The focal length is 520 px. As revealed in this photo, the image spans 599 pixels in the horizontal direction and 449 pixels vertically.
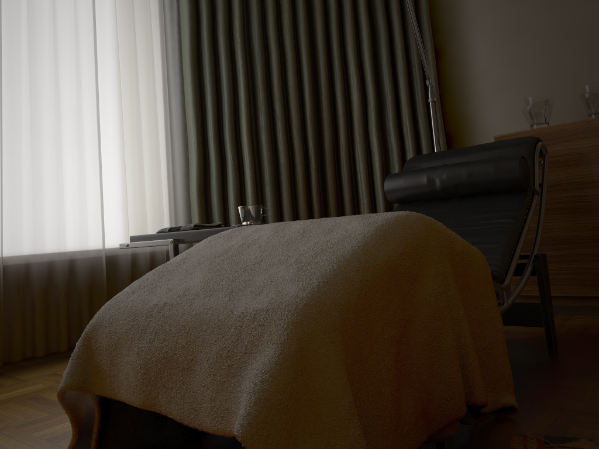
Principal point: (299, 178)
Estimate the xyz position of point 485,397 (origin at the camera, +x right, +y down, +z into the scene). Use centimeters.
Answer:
(39, 47, 109)

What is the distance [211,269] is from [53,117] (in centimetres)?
169

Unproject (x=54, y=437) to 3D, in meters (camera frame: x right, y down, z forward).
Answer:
(-0.64, 0.68, 1.35)

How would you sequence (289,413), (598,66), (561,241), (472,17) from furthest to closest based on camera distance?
(472,17)
(598,66)
(561,241)
(289,413)

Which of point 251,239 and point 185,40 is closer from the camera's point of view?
point 251,239

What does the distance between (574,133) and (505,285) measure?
1246 mm

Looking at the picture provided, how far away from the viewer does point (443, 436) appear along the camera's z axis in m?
1.04

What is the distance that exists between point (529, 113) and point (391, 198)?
1.01 metres

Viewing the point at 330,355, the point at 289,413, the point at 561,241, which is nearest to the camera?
the point at 289,413

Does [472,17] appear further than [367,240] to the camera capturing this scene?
Yes

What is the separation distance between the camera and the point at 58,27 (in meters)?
2.49

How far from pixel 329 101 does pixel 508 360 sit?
6.66 ft

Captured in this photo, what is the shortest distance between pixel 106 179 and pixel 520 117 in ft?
7.63

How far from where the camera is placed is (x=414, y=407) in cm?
99

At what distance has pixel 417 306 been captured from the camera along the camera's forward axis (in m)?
1.04

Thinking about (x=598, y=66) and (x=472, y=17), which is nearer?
(x=598, y=66)

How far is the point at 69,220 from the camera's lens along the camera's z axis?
2432 mm

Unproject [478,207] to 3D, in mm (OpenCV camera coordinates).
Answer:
(676, 113, 1949)

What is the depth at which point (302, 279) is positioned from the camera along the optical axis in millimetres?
901

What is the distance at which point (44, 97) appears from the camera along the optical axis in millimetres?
2403

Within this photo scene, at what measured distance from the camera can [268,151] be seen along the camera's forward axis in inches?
116

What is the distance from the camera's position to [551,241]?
2.48 meters

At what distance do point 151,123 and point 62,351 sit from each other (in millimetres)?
1226
